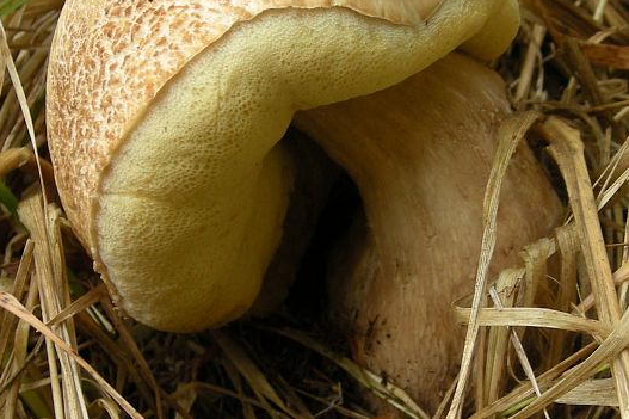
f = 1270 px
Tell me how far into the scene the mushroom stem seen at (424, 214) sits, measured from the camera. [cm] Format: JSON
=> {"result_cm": 26.3}
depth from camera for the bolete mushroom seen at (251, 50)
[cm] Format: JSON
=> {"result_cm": 21.2}
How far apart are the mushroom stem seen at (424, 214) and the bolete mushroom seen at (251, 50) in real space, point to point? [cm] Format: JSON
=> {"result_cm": 6.9}
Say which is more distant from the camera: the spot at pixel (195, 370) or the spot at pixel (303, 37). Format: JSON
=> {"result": "spot at pixel (195, 370)"}
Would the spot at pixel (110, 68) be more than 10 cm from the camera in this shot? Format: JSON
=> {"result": true}
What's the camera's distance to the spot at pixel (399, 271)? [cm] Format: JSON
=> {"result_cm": 27.1}
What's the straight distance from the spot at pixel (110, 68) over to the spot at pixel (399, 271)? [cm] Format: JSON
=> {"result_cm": 8.4}
